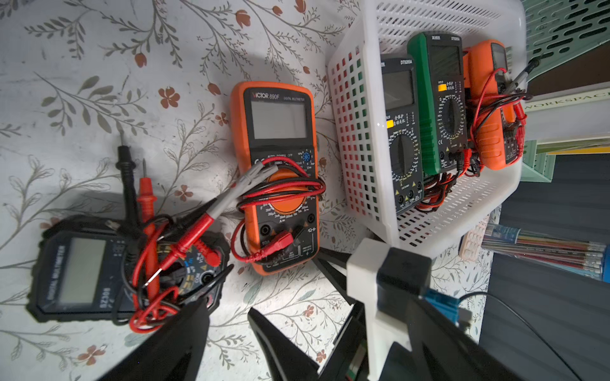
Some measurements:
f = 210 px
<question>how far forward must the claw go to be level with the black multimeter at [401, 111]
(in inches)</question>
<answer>Approximately 7.6 inches.</answer>
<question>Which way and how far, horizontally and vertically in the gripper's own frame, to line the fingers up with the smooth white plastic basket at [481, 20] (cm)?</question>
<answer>24.3 centimeters right, 15.1 centimeters up.</answer>
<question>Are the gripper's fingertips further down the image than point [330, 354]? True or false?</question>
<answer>False.</answer>
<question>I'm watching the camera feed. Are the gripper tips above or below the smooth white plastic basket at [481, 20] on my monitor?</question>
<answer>Below.</answer>
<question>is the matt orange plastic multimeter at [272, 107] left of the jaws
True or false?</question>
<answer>True.</answer>
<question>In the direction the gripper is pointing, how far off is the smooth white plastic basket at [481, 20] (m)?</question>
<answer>Approximately 0.298 meters.</answer>
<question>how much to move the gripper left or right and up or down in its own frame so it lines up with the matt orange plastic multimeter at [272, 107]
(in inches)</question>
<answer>1.2 inches left, 2.5 inches up.</answer>
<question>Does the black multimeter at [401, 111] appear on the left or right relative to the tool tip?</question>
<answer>Right.</answer>
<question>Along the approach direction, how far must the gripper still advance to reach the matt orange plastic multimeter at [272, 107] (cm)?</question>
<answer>Approximately 14.6 centimeters.</answer>
